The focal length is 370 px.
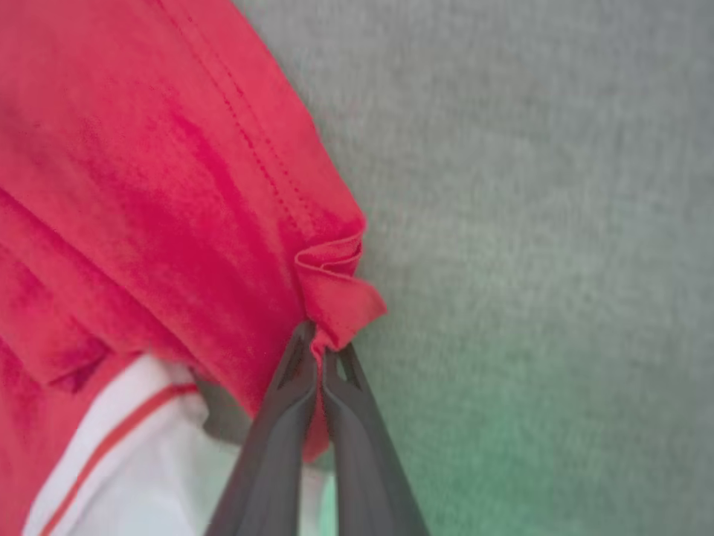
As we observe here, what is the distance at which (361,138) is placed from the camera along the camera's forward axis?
0.098m

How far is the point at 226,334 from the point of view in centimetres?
9.0

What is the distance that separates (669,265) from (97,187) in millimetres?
149

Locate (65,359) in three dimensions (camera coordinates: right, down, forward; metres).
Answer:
(-0.077, 0.024, 0.089)

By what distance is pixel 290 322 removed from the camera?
0.091 metres

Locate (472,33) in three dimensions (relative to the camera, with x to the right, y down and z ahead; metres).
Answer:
(0.031, -0.063, 0.101)

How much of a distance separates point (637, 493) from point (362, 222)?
0.317ft

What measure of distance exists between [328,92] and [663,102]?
0.287ft

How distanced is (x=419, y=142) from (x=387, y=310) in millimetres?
44

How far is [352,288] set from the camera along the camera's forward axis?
8.8 cm

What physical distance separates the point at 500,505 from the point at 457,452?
0.017 metres

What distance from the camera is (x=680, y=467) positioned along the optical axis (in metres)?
0.097

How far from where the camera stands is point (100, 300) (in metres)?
0.089

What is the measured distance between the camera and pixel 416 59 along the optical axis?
100 mm

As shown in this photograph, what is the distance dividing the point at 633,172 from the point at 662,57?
3.3 centimetres

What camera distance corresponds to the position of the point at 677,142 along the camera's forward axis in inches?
3.98

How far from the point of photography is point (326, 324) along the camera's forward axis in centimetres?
8.6

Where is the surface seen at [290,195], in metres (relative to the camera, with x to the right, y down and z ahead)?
(-0.017, -0.018, 0.091)
